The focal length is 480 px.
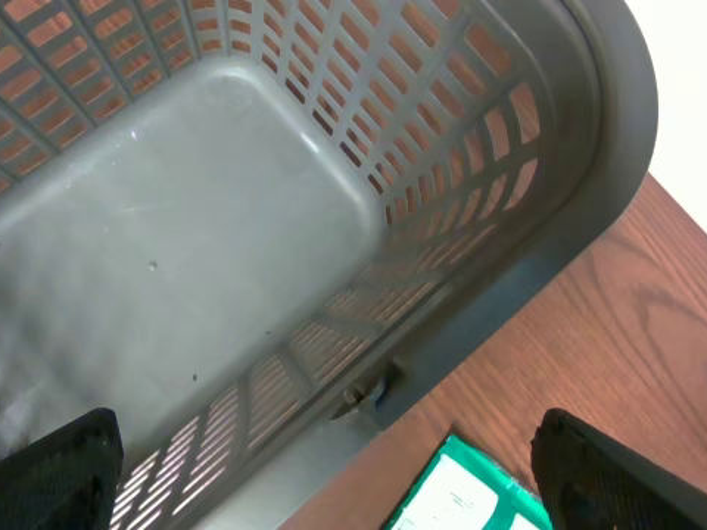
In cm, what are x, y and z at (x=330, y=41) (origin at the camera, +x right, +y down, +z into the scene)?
(-1.7, -16.4, 35.0)

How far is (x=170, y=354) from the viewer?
15.25 inches

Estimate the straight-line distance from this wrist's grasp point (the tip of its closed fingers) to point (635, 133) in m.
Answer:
0.174

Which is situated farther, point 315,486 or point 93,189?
point 93,189

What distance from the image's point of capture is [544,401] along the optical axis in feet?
1.476

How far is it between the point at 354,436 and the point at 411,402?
0.070 ft

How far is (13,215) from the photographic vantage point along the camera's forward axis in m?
0.377

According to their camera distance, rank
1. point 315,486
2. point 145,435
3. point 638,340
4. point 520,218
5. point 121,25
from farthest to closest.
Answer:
1. point 638,340
2. point 145,435
3. point 121,25
4. point 520,218
5. point 315,486

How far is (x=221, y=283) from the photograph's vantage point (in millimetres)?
403

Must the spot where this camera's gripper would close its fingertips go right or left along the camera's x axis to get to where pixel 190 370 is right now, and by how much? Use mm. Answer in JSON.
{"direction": "left", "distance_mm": 129}

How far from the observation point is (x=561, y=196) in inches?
7.62

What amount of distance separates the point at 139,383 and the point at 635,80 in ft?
1.256

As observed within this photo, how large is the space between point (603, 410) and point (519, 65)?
1.143ft

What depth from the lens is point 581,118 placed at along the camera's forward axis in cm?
21.4

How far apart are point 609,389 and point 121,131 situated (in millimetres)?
501

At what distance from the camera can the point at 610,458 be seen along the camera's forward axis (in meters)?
0.074

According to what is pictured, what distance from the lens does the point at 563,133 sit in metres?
0.223

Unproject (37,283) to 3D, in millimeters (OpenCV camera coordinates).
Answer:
(-259, 15, 375)

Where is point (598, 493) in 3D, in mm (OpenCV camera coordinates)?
(38, 36, 76)

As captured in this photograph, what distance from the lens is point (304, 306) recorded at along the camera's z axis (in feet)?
1.353

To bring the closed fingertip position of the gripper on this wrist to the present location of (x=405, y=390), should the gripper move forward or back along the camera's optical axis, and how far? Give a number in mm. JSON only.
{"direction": "forward", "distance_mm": 57}

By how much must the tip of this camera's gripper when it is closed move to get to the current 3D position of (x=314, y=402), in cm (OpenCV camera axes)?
(-0.7, 1.4, 7.2)

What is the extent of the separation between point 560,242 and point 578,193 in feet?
0.078

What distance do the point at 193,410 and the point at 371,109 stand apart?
0.278 m

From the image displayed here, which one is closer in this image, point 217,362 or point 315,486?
point 315,486

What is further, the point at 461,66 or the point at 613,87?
the point at 461,66

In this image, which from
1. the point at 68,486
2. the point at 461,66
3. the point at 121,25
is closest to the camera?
the point at 68,486
